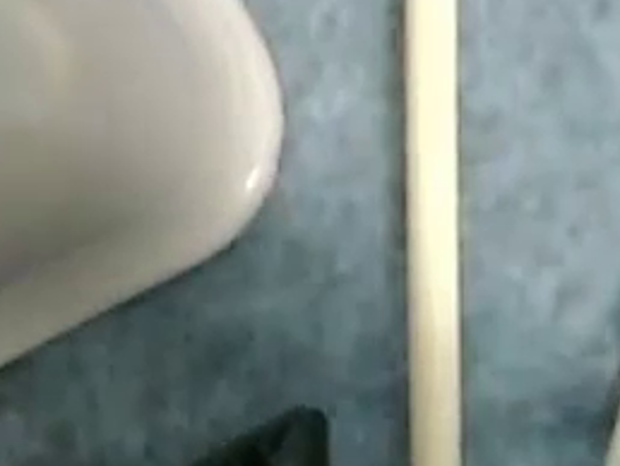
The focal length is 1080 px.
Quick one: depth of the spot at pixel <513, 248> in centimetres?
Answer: roughly 14.5 cm
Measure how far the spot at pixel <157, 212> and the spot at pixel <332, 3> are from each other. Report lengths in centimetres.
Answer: roughly 3.8 cm
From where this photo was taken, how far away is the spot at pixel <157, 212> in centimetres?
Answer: roughly 15.3 cm
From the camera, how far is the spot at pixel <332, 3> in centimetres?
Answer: roughly 15.2 cm
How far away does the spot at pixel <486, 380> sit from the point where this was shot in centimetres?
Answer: roughly 14.6 cm
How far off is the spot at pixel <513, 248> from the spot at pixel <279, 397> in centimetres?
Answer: roughly 3.9 cm
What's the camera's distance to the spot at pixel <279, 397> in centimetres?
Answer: roughly 15.4 cm
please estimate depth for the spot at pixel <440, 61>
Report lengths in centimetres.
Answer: roughly 14.4 cm
